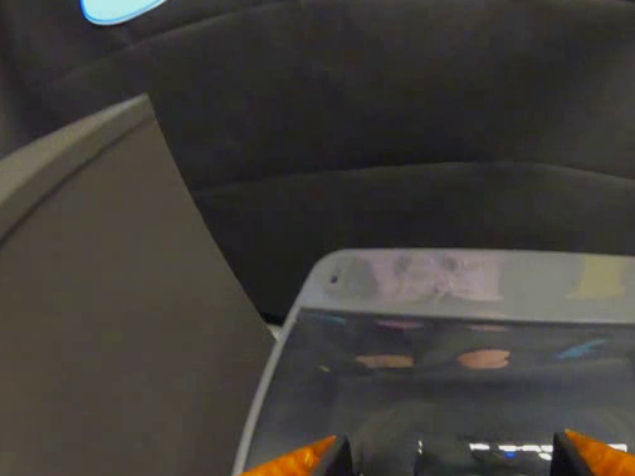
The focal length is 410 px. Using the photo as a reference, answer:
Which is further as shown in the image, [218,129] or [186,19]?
[218,129]

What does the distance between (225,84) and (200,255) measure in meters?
0.516

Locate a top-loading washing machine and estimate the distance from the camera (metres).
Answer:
[519,286], 0.280 metres

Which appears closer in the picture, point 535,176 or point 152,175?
point 152,175

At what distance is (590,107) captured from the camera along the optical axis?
1.704 feet

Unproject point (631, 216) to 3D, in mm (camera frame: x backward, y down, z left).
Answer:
(-624, -64, -591)

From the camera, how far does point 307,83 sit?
0.637m

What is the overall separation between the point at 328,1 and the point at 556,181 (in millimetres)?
521

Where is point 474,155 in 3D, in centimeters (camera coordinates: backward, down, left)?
(-64.4, -16.5, -25.4)

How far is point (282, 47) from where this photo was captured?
601 millimetres

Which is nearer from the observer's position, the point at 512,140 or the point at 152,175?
the point at 152,175

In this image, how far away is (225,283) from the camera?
29.4 centimetres

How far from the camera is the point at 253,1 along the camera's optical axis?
554 millimetres

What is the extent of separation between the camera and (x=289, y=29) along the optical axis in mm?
578

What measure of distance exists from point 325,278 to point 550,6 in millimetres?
529

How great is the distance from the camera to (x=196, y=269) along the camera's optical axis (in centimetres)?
26.8

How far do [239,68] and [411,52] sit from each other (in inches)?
11.22

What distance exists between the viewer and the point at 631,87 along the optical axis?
468 mm
